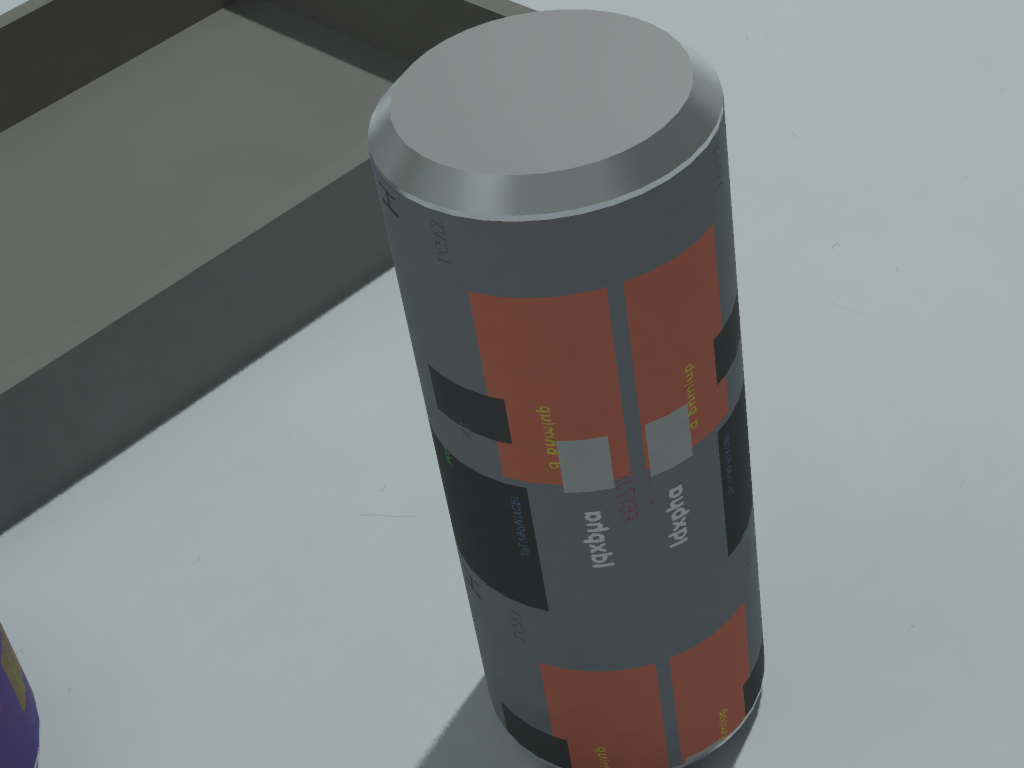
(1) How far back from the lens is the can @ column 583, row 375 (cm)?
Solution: about 27.5 cm
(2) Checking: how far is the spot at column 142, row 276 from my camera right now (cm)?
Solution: about 47.9 cm
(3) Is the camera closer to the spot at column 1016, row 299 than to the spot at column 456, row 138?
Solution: no
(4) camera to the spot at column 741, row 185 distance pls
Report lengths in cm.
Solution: about 47.9 cm
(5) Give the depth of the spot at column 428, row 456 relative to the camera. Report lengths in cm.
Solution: about 41.7 cm
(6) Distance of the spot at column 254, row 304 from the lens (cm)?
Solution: about 44.5 cm
